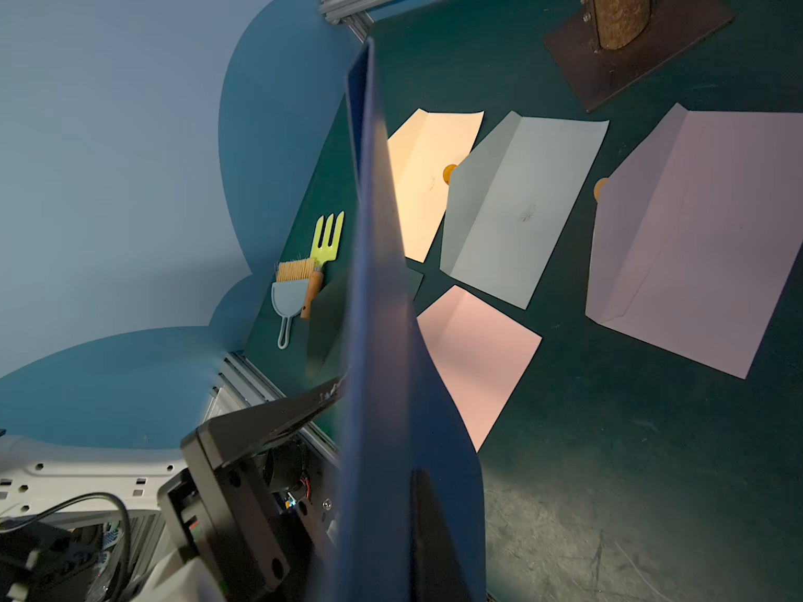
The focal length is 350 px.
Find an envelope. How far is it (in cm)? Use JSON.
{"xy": [708, 201], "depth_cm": 32.7}
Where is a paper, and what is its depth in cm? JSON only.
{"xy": [519, 179], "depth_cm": 44.6}
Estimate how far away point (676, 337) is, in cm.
31.5
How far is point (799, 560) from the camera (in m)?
0.24
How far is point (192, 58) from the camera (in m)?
0.59
